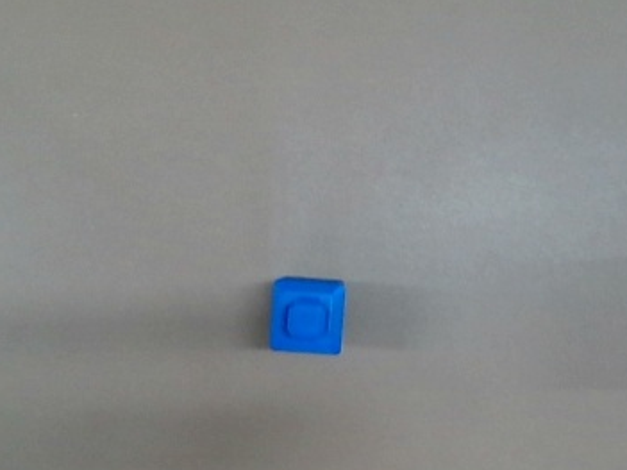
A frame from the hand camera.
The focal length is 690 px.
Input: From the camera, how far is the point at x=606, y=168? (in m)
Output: approximately 0.493m
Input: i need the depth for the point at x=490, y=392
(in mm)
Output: approximately 495mm
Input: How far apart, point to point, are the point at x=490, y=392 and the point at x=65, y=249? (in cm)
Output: approximately 33.2cm
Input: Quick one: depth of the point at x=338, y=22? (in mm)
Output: approximately 509mm
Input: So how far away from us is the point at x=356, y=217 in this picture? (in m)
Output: approximately 0.505m
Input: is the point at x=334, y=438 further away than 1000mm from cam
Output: nope
